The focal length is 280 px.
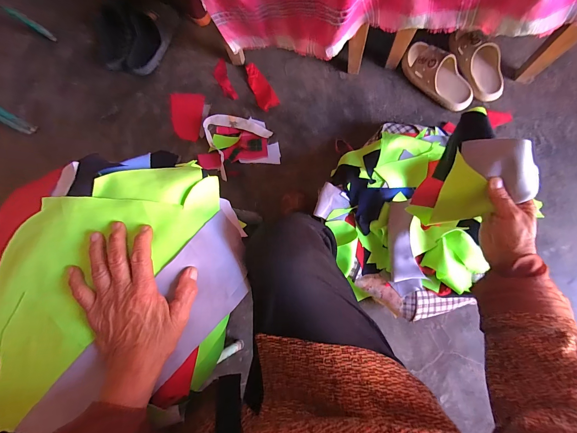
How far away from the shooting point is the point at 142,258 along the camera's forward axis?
1.001 feet

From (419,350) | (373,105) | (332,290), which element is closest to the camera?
(332,290)

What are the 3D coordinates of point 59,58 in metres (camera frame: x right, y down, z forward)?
(-0.734, -0.508, 0.909)

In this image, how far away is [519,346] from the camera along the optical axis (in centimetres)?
31.8

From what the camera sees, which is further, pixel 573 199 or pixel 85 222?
pixel 573 199

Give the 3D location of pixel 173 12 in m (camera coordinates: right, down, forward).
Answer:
(-0.346, -0.612, 0.849)

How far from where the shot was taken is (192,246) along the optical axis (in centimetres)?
33.6

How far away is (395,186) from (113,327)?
603mm

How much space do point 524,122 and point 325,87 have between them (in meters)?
0.536

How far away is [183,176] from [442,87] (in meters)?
0.722

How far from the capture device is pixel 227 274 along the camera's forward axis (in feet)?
1.137

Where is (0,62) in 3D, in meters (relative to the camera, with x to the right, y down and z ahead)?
(-0.906, -0.484, 0.891)

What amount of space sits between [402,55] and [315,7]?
1.002ft

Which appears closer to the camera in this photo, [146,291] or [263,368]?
[146,291]

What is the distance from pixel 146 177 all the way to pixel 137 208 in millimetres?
50

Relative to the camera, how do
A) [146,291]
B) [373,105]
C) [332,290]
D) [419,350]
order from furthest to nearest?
[373,105]
[419,350]
[332,290]
[146,291]

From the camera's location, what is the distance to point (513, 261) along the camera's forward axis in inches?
13.57

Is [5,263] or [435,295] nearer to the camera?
[5,263]

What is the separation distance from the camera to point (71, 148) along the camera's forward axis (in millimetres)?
827

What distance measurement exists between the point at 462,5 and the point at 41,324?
74.0cm

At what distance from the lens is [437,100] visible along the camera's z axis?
0.764 metres

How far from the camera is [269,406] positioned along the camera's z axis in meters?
0.341

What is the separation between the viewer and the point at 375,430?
0.698ft
